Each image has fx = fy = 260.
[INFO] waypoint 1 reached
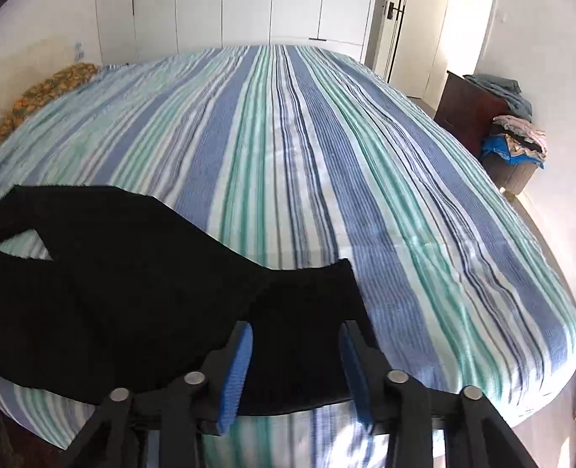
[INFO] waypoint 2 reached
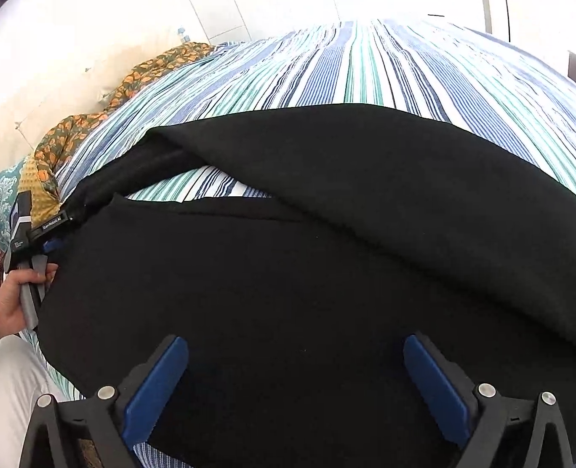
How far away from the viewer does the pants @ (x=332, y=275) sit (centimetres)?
13.6
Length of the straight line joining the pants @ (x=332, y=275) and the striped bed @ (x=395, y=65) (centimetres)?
39.4
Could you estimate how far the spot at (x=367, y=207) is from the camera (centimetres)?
14.8
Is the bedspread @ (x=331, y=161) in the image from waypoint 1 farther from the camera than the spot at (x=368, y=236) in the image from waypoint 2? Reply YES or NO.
YES
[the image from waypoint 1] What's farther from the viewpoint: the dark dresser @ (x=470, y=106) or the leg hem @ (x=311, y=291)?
dark dresser
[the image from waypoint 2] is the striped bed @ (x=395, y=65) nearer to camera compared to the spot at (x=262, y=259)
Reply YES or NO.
NO
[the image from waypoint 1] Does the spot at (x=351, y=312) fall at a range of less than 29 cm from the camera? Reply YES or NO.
YES
